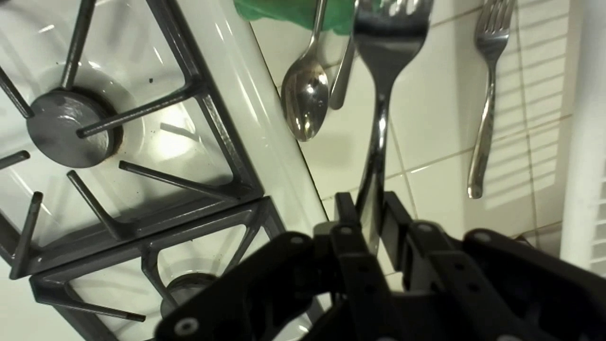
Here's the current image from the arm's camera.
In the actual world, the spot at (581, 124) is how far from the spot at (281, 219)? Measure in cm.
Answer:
24.1 centimetres.
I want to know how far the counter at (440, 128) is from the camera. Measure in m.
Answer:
0.298 metres.
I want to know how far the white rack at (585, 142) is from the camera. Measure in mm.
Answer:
187 millimetres.
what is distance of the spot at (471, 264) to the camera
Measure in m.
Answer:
0.099 metres.
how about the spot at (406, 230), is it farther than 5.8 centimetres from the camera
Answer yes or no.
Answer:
Yes.
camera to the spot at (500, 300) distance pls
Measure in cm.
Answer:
8.4 centimetres.
